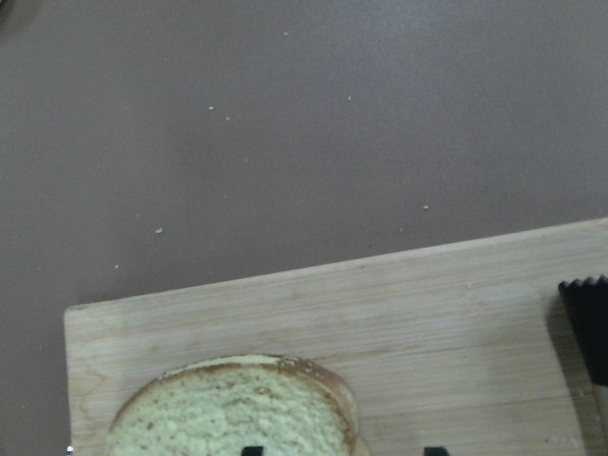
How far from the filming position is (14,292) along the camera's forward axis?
0.777 ft

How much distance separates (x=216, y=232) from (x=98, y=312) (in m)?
0.067

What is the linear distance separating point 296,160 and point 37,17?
0.188m

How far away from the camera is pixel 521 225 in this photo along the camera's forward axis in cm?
19.5

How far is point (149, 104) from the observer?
0.788ft

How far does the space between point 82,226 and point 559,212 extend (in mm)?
236

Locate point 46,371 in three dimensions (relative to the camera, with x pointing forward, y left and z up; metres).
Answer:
(0.226, 0.134, -0.075)

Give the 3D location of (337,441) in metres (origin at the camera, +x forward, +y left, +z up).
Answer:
(0.165, -0.012, -0.081)

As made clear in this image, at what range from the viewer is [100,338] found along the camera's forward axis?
8.15 inches

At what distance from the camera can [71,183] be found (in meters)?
0.241

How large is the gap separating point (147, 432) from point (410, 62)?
0.669 ft

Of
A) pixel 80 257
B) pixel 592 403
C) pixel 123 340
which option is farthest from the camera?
pixel 80 257

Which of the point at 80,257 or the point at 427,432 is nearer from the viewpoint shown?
the point at 427,432

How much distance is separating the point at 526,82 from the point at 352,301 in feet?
0.430

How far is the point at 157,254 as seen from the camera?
22.5 cm

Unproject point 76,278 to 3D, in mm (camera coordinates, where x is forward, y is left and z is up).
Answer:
(232, 121, -28)

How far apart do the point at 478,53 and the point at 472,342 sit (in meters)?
0.136

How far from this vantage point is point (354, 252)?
0.207 metres

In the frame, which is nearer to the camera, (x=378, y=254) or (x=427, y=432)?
(x=427, y=432)

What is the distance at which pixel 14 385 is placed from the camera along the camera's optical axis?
0.228 metres

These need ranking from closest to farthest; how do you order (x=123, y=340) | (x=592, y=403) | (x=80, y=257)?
(x=592, y=403) < (x=123, y=340) < (x=80, y=257)

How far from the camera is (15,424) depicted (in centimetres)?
22.5

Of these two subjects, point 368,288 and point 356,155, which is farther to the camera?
point 356,155
